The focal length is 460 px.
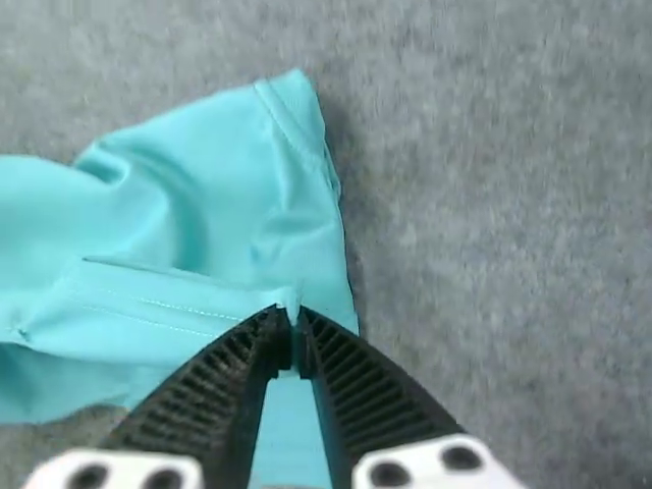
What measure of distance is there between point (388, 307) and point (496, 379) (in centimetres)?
6.9

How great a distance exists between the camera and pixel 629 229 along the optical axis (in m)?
0.235

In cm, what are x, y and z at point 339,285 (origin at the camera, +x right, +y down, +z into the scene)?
(0.9, 2.1, 21.0)

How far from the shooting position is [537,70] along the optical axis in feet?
0.762

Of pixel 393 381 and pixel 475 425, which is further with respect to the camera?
pixel 475 425

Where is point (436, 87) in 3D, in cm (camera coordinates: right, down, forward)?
(6.0, -7.8, 23.8)

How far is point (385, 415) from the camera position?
0.289 ft

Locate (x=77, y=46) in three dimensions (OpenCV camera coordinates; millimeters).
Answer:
(-134, -107, 257)

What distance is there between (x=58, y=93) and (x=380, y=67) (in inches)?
7.10

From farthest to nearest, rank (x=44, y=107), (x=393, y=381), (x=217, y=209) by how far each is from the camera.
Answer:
(x=44, y=107) → (x=217, y=209) → (x=393, y=381)

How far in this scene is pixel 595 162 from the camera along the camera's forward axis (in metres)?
0.234

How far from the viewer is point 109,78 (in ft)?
0.844

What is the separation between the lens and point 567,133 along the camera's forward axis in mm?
234

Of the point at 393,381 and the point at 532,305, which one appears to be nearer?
the point at 393,381

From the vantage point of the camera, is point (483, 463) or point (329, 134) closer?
point (483, 463)

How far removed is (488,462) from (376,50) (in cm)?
21.3

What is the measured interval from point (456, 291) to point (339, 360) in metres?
0.158

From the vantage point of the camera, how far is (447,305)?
0.818 ft

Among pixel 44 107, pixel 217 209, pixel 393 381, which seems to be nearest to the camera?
pixel 393 381

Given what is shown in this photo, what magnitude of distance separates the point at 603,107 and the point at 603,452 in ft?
0.596

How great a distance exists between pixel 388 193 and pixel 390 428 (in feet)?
0.571

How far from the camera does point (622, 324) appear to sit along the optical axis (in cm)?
24.1

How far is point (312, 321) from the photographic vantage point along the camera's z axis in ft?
0.415
